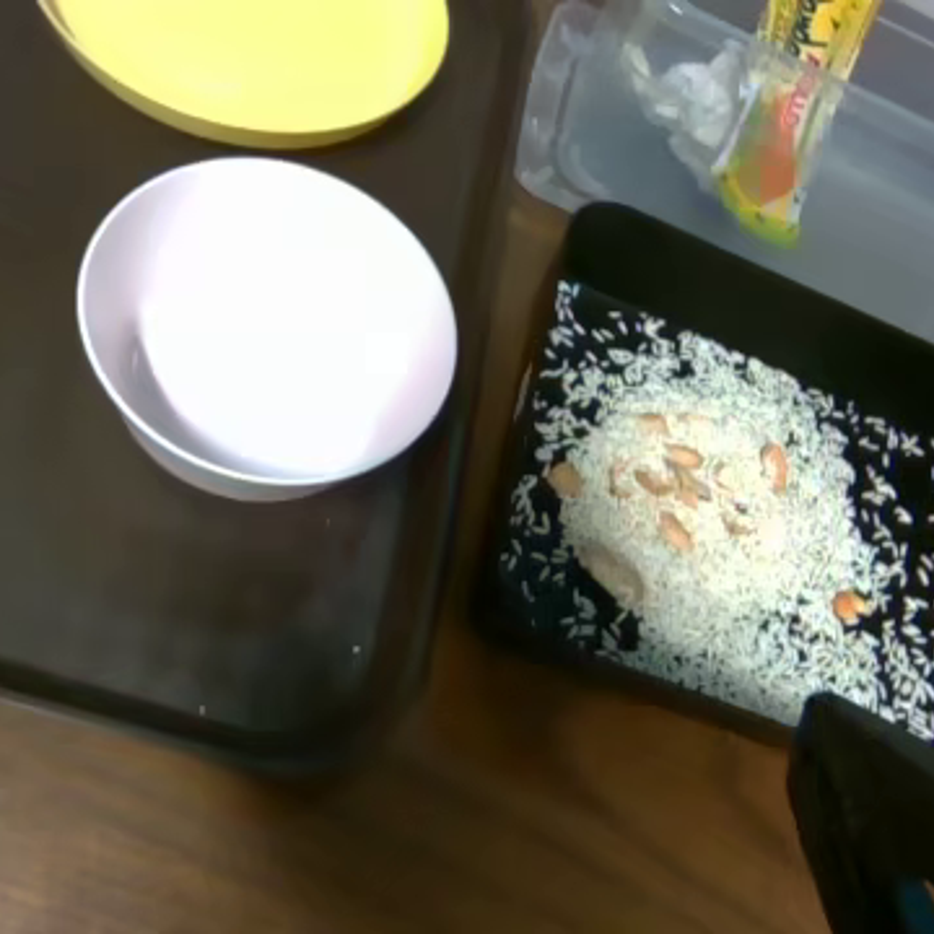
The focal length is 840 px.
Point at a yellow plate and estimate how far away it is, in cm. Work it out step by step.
Location: (265, 73)
Edges: (92, 73), (434, 73)
Apparent span = 434 − 92 = 342 px
Physical span ≈ 14.6 cm
Depth = focal length × physical span ÷ apparent span = 840 × 14.6 ÷ 342 = 35.9 cm
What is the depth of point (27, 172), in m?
0.316
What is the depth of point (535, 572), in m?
0.304
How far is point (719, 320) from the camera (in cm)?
36.9
